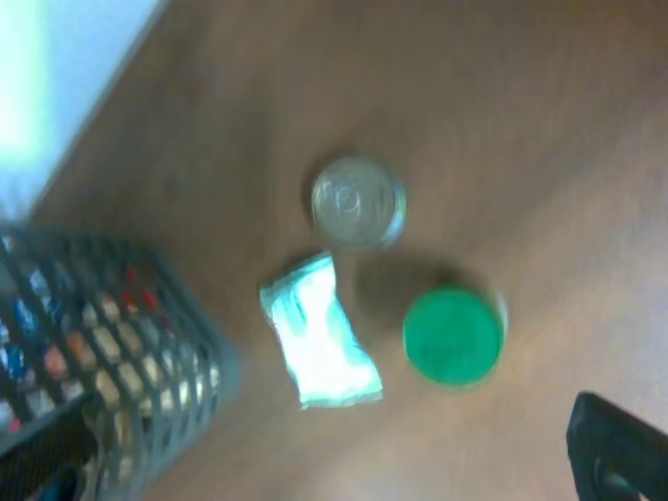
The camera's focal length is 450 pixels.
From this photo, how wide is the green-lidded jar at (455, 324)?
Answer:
Approx. 6.4 centimetres
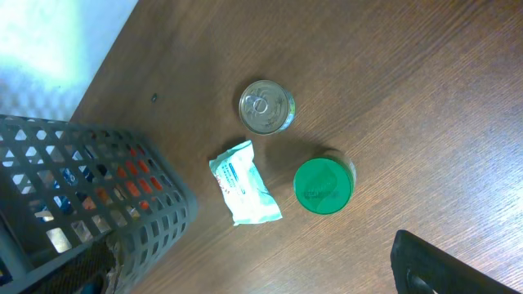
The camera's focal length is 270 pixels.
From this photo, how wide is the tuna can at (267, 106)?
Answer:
Approx. 7.8 centimetres
